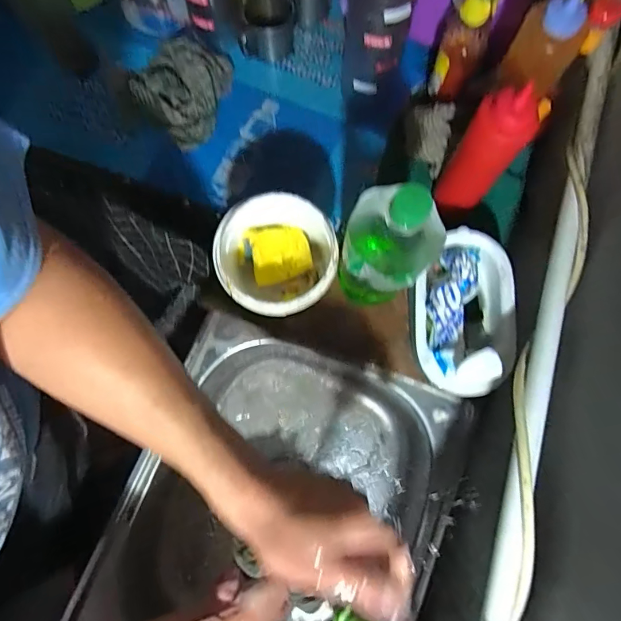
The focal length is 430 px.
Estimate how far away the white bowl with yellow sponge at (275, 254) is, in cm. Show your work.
Edges: (211, 254), (339, 254)
Actual size ≈ 14.9 cm
Apparent size = 339 - 211 = 128 px
Distance from the camera = focal length × actual size / apparent size = 430 × 14.9 / 128 = 50.1 cm
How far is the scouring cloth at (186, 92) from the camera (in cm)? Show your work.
Edges: (132, 72), (204, 142)
Actual size ≈ 15.1 cm
Apparent size = √((204 - 132)² + (142 - 72)²) = 100 px
Distance from the camera = focal length × actual size / apparent size = 430 × 15.1 / 100 = 64.9 cm
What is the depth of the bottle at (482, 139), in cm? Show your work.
Edges: (528, 83), (458, 209)
Actual size ≈ 17.3 cm
Apparent size = √((528 - 458)² + (209 - 83)²) = 144 px
Distance from the camera = focal length × actual size / apparent size = 430 × 17.3 / 144 = 51.7 cm
